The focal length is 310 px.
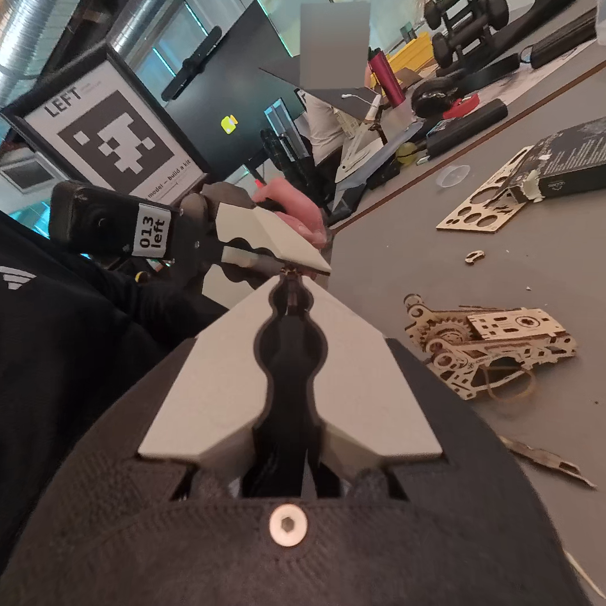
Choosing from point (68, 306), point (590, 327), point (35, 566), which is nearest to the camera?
point (35, 566)

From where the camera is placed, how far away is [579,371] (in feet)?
0.659

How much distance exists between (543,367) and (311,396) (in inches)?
8.31

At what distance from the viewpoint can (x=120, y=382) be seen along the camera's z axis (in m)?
0.278

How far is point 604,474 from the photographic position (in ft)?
0.525

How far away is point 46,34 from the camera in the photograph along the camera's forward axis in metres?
2.756

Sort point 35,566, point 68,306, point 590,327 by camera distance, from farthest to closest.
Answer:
point 68,306, point 590,327, point 35,566

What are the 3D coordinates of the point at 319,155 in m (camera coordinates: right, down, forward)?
(0.099, -0.994, 2.146)

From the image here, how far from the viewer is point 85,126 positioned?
0.604m

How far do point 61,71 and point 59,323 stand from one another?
0.597 m

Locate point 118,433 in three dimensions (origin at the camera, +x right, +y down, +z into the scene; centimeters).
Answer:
(-4.0, 2.8, 6.5)

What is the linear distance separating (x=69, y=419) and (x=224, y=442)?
238mm

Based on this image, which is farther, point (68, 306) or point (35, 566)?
point (68, 306)

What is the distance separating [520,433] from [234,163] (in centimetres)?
401.1

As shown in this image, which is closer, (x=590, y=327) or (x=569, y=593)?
(x=569, y=593)

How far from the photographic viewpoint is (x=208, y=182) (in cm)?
74.0

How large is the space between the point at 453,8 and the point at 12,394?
522.9 centimetres

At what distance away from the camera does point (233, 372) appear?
8.1 cm

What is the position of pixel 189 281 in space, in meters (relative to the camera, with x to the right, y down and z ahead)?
(-0.087, -0.016, 0.234)

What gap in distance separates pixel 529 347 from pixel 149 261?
1532 mm

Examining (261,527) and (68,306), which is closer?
(261,527)

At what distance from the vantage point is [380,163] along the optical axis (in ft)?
2.248

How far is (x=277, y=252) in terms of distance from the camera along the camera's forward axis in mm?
168
